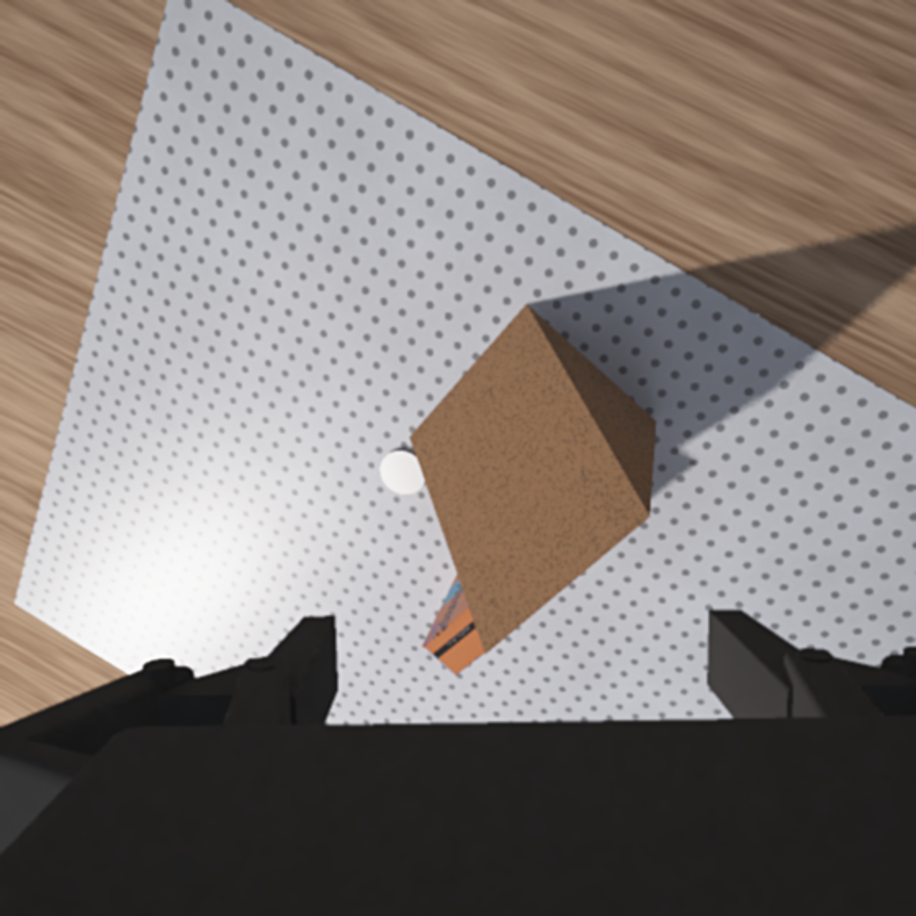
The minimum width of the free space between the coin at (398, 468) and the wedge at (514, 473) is 4 millimeters.
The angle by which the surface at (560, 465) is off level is 50°.
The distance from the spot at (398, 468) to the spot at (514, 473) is 78 millimeters.
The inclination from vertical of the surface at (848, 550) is 90°.
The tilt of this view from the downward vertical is 28°.
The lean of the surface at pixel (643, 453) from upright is 0°.
